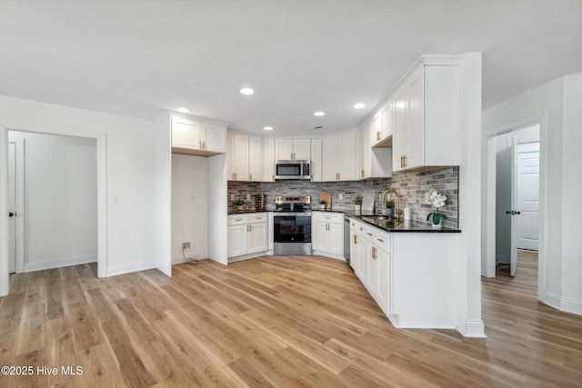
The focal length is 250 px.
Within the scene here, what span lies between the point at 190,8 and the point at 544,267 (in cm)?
429

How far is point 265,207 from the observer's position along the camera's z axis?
552 centimetres

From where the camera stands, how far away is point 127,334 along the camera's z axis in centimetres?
222

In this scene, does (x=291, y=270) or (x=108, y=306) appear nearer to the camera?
(x=108, y=306)

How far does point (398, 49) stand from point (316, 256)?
3748 millimetres

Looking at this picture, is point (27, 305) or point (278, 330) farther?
point (27, 305)

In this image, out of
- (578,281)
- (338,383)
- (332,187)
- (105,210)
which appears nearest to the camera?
(338,383)

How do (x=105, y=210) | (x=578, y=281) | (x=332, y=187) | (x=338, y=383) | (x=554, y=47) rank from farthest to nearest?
(x=332, y=187) > (x=105, y=210) > (x=578, y=281) > (x=554, y=47) > (x=338, y=383)

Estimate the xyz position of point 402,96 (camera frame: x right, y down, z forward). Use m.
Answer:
(1.18, -1.03, 2.66)

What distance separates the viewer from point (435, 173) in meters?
2.75

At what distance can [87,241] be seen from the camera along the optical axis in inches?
178

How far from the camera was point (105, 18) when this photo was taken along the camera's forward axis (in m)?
1.73

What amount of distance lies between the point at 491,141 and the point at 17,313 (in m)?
6.25

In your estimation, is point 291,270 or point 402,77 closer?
point 402,77

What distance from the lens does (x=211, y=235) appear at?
4750mm

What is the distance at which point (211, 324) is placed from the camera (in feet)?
7.84

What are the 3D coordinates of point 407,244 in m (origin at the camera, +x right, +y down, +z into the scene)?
(1.09, 0.48, 2.34)

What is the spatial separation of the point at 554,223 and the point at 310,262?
10.6 ft

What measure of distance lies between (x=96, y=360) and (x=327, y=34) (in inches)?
119

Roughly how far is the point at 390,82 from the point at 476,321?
243 cm

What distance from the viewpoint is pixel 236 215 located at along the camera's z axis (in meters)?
4.58

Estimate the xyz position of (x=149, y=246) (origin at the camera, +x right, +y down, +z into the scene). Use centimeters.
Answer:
(-237, 88, 419)

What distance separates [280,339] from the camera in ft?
7.04
